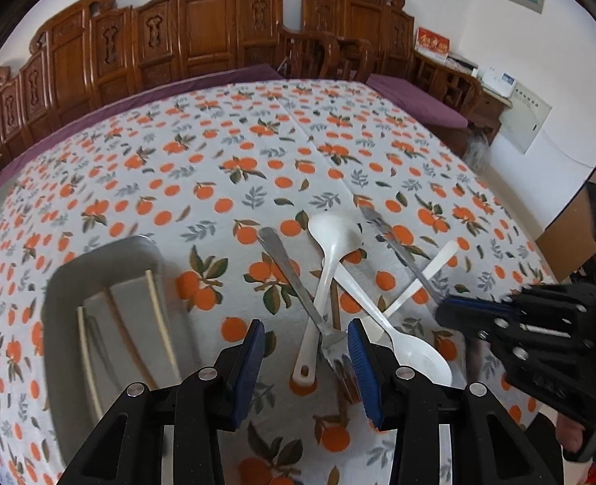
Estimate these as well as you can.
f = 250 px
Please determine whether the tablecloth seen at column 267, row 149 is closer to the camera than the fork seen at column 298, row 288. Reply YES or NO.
NO
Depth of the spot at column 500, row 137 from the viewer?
Approx. 118 cm
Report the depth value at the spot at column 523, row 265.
Approx. 26 cm
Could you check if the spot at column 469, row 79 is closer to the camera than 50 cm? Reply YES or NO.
NO
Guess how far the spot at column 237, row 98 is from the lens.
Approx. 46 cm
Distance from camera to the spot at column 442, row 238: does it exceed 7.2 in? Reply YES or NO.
YES
